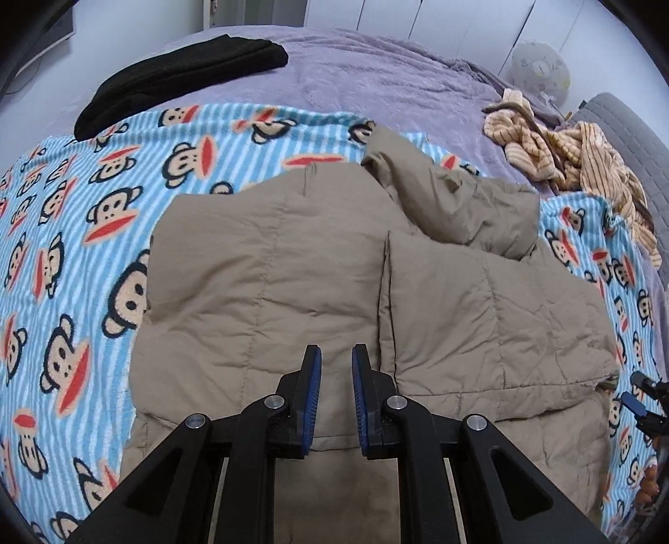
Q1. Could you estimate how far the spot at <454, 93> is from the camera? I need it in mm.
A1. 568 mm

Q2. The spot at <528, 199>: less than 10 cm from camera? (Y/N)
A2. N

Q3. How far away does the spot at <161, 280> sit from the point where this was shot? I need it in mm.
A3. 147 mm

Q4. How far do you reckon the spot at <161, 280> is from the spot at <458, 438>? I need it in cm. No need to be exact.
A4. 18 cm

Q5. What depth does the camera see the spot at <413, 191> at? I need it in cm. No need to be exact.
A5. 22 cm

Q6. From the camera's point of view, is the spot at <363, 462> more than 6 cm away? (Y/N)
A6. Y

